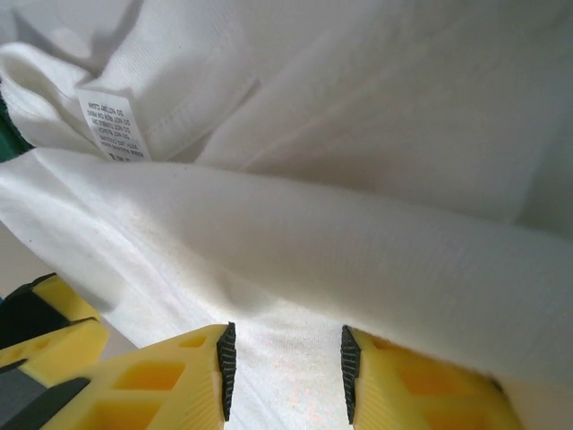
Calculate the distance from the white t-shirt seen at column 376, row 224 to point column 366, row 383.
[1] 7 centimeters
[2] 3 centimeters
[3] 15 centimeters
[2]
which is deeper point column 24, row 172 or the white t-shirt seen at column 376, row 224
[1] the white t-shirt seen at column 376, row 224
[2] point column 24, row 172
[2]
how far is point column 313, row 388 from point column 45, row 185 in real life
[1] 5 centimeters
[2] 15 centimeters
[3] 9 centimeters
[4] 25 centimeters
[2]
